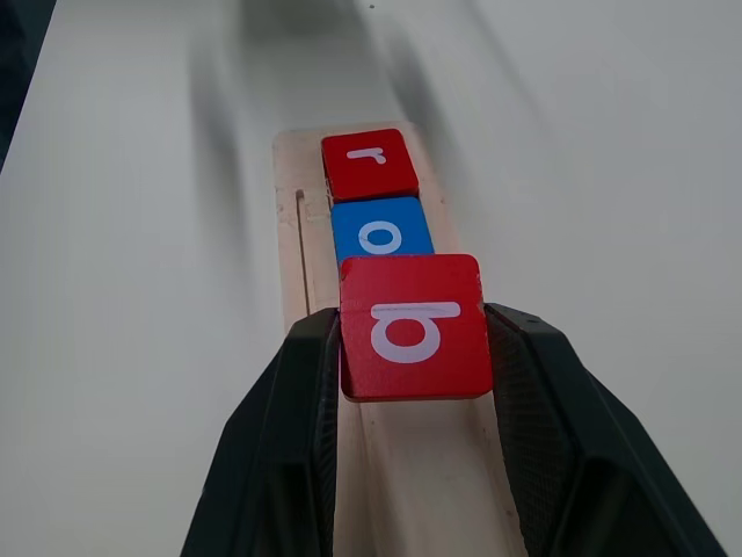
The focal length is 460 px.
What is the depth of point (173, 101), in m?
0.200
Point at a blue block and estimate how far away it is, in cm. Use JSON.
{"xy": [379, 226], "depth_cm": 15.6}
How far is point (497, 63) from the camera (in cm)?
21.9
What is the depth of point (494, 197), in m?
0.179
